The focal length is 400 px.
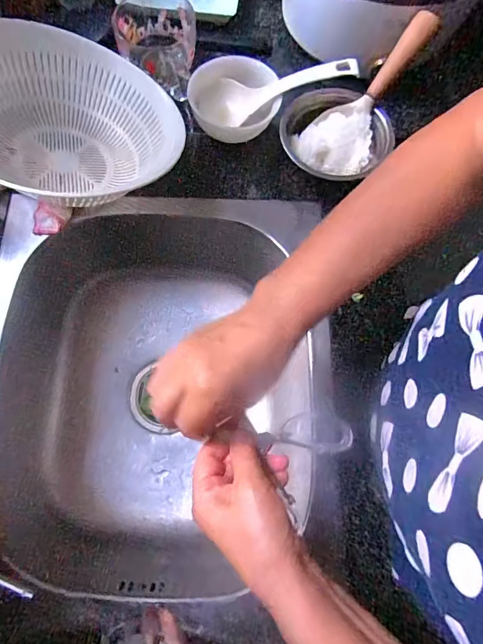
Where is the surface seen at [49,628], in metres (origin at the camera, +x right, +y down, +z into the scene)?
(-0.164, 0.255, 0.333)

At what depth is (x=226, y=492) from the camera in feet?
1.054

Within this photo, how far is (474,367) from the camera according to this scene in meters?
0.263

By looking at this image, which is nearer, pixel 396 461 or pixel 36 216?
pixel 396 461

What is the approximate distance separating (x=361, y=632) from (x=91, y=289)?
47.3cm

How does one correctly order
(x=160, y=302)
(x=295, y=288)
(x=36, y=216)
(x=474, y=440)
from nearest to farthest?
1. (x=474, y=440)
2. (x=295, y=288)
3. (x=36, y=216)
4. (x=160, y=302)

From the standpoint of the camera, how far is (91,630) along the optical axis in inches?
13.81

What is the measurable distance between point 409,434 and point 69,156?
1.590 ft

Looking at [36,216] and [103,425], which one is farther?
[103,425]

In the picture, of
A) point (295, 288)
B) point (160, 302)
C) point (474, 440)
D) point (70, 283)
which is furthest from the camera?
point (160, 302)

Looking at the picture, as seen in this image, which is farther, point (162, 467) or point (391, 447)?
point (162, 467)

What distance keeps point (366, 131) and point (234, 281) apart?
262mm

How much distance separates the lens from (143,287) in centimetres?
59.0

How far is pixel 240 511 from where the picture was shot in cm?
30.7

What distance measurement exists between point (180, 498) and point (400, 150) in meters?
0.496

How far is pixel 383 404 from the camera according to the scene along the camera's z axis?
1.235 feet

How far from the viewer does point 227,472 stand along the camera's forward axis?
0.347 metres

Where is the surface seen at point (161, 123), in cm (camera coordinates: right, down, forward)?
(-10.1, -24.3, 46.5)

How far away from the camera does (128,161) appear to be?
0.488 metres

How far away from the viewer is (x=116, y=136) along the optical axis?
19.67 inches

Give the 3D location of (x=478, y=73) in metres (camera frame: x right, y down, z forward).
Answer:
(0.271, -0.292, 0.487)

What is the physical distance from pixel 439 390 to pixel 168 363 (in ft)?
0.643

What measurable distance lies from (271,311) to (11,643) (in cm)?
32.8
